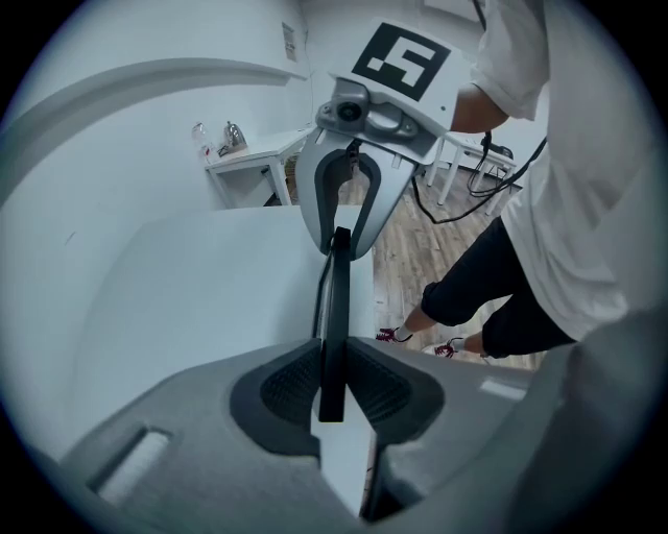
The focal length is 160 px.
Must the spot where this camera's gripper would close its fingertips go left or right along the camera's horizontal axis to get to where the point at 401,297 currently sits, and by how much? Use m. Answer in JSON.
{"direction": "right", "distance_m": 0.469}

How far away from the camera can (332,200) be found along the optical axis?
0.16 m

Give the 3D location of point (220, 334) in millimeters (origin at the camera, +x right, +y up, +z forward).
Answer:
(-157, -96, 180)

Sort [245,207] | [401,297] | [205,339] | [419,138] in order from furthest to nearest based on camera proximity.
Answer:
[245,207]
[401,297]
[205,339]
[419,138]

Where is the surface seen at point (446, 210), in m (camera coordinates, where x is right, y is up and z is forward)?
(1.351, 0.663, 1.606)

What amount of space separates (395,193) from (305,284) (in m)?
0.17

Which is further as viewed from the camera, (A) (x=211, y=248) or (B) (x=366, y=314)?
(A) (x=211, y=248)

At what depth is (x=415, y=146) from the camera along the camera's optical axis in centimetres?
10.6

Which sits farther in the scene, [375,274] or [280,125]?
[280,125]

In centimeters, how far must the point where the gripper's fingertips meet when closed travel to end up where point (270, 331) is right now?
12.4

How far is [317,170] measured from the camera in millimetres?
131

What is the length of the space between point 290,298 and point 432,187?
2.55 meters

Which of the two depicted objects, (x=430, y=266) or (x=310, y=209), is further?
(x=430, y=266)

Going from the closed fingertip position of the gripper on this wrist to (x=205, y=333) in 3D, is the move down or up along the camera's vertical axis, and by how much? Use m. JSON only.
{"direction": "down", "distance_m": 0.045}

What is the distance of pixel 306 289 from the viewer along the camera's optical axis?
22.5 cm

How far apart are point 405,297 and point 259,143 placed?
155.0 centimetres

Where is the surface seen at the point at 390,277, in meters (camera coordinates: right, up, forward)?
(0.429, -0.099, 1.145)

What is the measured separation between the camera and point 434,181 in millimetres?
2031

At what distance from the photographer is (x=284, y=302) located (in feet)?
0.70

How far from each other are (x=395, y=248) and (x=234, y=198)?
143.6cm

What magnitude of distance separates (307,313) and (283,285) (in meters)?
0.06

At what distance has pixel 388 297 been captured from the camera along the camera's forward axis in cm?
106.4

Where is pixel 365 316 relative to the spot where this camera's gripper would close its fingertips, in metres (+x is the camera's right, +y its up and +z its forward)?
(0.033, -0.014, 0.088)

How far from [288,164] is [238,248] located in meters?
2.12

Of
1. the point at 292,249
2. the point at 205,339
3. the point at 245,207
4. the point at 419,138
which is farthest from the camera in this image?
the point at 245,207

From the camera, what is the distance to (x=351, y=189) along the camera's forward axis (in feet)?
6.01

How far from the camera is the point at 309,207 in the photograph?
14.1 cm
